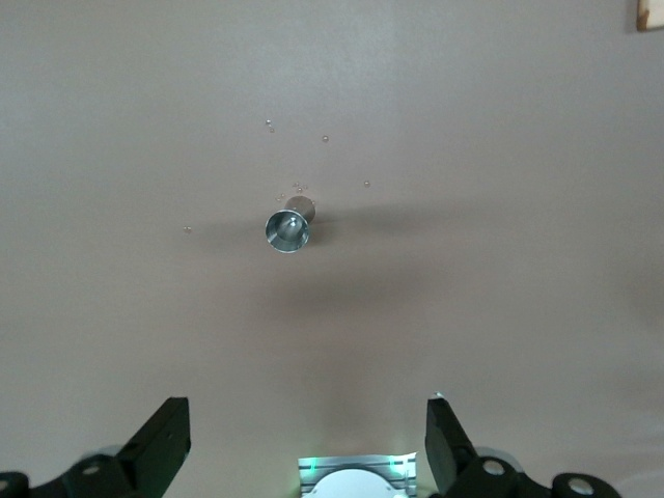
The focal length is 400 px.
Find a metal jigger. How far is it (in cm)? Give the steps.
Pixel: (286, 228)
Endpoints: (279, 211), (308, 239)
Size in the image = √((308 − 279)² + (239 − 211)²) = 40 px
Physical size ≈ 4.4 cm
Distance from the camera = focal length × physical size / size in the image = 400 × 4.4 / 40 = 44.0 cm
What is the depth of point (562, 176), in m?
0.521
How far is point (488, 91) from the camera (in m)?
0.494
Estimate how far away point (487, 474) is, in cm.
10.1
